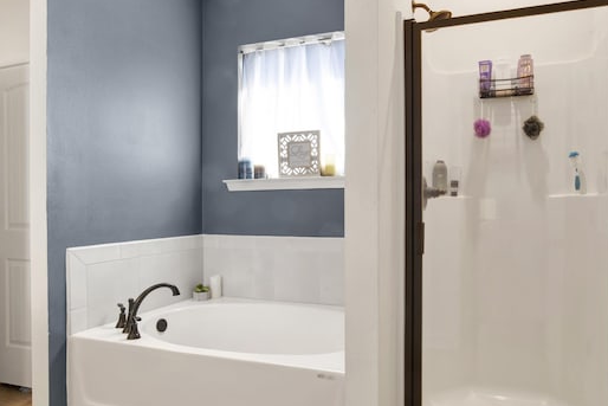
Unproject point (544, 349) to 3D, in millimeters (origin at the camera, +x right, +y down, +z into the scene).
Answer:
(1230, 749, 2240)

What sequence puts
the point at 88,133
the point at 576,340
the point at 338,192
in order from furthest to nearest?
1. the point at 338,192
2. the point at 88,133
3. the point at 576,340

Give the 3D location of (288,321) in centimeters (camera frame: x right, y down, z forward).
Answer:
(-10, 76, 293)

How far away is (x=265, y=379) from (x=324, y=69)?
6.68ft

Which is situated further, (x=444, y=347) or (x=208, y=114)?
(x=208, y=114)

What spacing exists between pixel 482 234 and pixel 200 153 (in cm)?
210

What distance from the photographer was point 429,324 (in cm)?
200

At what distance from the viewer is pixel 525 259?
2.30 m

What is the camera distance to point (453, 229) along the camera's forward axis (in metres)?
2.27

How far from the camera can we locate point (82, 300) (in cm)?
244

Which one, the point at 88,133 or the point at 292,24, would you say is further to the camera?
the point at 292,24

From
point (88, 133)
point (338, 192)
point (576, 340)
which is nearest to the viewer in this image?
point (576, 340)

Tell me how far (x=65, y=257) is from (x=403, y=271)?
169cm

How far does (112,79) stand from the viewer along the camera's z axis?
2693 mm

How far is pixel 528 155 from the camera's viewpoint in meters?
2.31

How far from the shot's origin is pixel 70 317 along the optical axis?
2.39 m

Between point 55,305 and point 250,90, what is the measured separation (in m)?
1.85

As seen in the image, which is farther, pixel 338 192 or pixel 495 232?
pixel 338 192

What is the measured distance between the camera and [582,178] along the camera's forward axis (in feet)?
6.82

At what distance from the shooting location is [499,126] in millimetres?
2371

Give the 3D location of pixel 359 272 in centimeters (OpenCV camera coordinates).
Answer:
(21, 26, 169)

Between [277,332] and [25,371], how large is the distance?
1.65 m

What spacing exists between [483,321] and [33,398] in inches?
90.9
